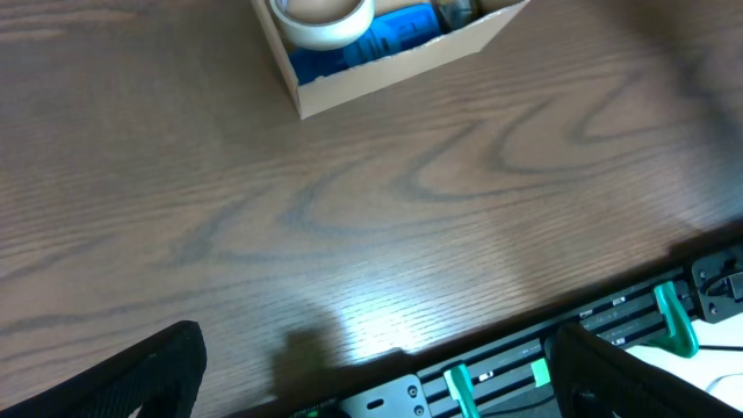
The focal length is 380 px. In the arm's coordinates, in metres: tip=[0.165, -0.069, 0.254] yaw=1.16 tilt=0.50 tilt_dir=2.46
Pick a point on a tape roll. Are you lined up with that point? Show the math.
Tape roll: at (323, 36)
Spot straight below the gripper: (332, 253)
Offset right in the picture ≈ -0.012 m
Offset up in the picture ≈ 0.185 m
Picture right, in the arm's axes = (cos(yaw), sin(yaw)) = (cos(1.16), sin(1.16)) = (0.399, 0.917)
Picture up, in the arm's axes = (-sin(yaw), cos(yaw)) = (-0.917, 0.399)
Move = offset right × picture right + offset up × picture up = -0.012 × (0.399, 0.917) + 0.185 × (-0.917, 0.399) = (-0.174, 0.063) m
Target = tip + move = (0.165, -0.069) + (-0.174, 0.063) = (-0.009, -0.006) m
Length of the move = √((-0.174)² + 0.063²) = 0.185 m
Lined up (within 0.02 m)? 0.185 ≥ 0.02, so no
